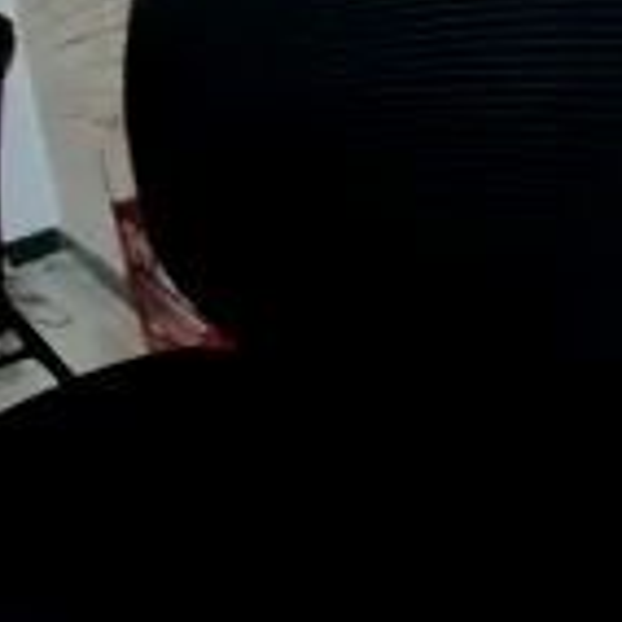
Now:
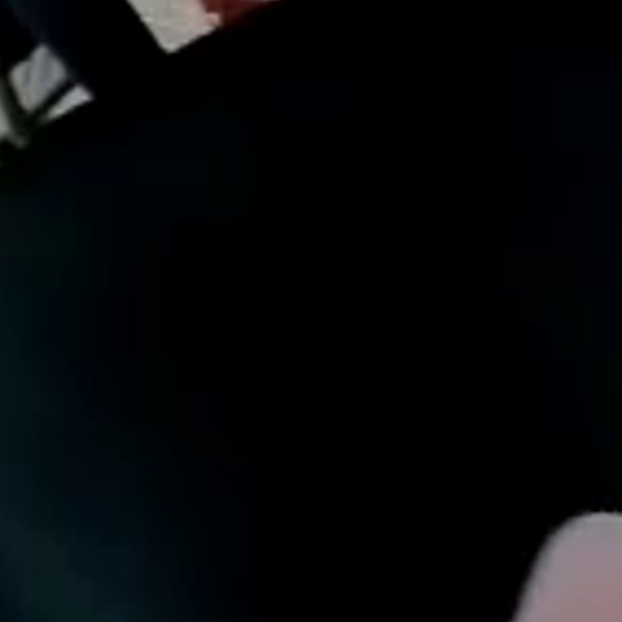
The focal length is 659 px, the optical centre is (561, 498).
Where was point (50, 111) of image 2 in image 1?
out of view
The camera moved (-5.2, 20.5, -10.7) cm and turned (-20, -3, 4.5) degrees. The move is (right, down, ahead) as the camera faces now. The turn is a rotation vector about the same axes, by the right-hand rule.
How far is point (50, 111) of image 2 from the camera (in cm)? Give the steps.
In image 1: out of view, so can't triangulate
Estimated depth ≈ 56.4 cm
